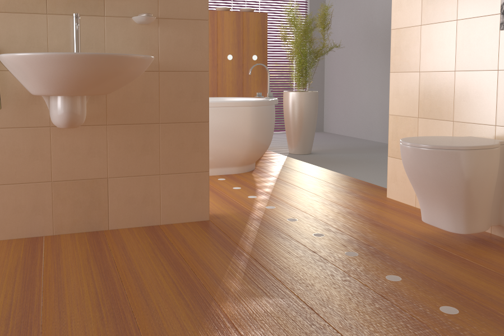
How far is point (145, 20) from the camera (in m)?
2.438
